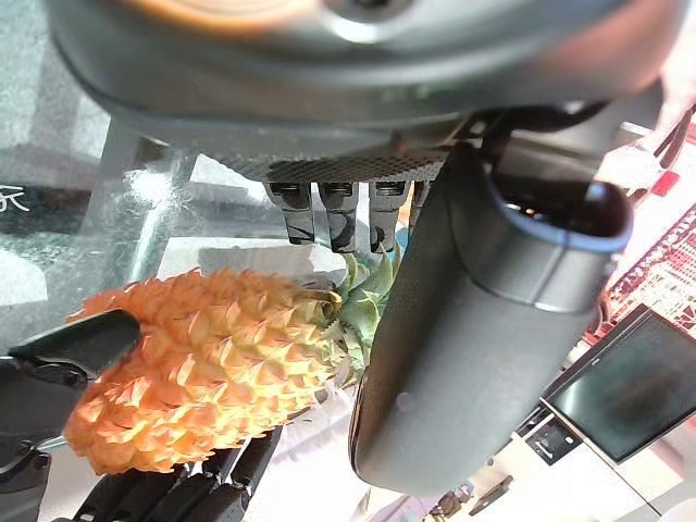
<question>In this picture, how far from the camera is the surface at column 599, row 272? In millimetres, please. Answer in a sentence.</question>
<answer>It's roughly 50 mm from the lens.</answer>
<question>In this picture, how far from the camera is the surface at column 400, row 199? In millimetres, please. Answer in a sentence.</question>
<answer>It's roughly 135 mm from the lens.</answer>
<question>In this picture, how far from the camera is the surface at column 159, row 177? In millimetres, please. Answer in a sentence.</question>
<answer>It's roughly 253 mm from the lens.</answer>
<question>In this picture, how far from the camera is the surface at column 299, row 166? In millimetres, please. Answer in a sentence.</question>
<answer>It's roughly 87 mm from the lens.</answer>
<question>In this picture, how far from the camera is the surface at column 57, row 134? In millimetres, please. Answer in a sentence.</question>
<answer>It's roughly 197 mm from the lens.</answer>
